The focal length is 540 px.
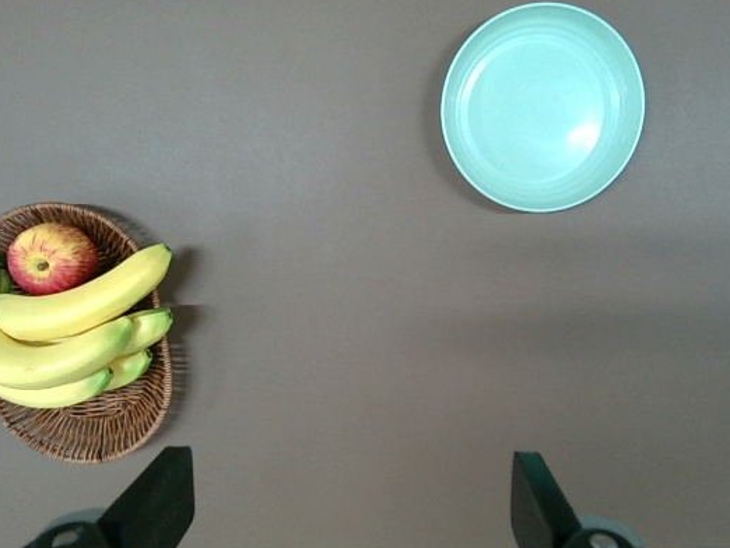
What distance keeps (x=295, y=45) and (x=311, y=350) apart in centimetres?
31.6

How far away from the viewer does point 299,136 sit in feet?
1.839

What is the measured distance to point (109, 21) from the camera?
555 millimetres

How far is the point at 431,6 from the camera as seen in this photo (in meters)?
0.536

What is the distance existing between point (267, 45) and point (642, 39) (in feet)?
1.233

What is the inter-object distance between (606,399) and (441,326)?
0.199 meters

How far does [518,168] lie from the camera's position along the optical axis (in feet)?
1.797

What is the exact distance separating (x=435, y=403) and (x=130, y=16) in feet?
1.676

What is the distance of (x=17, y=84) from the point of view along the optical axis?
568 millimetres

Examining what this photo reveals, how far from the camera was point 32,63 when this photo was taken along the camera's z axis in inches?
22.23

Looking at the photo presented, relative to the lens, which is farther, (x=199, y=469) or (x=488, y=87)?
(x=199, y=469)

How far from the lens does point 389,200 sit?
56.4 centimetres

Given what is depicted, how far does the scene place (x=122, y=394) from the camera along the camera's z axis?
60.0 centimetres

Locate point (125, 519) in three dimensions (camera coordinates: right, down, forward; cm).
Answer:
(-5.1, 5.2, 11.6)

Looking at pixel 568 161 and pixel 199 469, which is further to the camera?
pixel 199 469

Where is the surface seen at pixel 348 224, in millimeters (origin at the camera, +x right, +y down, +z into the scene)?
(-16, -52, 570)

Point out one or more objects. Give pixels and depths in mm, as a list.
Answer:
- plate (543, 105): 537 mm

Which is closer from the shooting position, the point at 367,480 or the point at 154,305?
the point at 154,305
